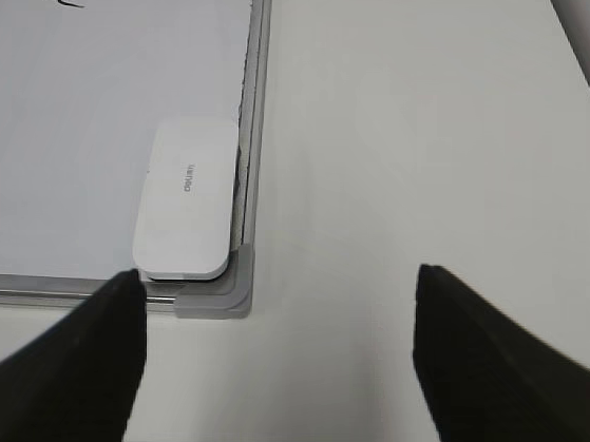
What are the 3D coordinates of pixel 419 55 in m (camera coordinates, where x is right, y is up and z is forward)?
(0.115, 0.154, 0.477)

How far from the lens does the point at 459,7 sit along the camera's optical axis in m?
0.516

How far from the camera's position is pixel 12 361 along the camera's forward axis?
0.081 meters

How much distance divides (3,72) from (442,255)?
0.394 m

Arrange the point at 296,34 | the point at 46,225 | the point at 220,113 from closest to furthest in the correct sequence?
the point at 46,225, the point at 220,113, the point at 296,34

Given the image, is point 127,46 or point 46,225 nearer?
point 46,225

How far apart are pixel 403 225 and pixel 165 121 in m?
0.196

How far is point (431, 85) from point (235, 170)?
0.202m

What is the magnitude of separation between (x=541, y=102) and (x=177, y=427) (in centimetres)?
38.5

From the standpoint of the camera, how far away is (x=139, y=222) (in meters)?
0.339

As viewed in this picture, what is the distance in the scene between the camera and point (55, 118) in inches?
16.37

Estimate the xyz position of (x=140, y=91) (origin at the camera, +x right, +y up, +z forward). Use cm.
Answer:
(-13.2, 11.1, 43.6)

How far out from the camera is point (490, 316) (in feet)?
0.314

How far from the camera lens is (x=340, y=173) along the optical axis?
0.402m

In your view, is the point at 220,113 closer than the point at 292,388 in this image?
No

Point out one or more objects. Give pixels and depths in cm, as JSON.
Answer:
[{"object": "white table", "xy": [419, 118], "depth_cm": 43.5}]

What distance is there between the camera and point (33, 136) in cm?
40.5

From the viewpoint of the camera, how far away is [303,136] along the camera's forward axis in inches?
16.52
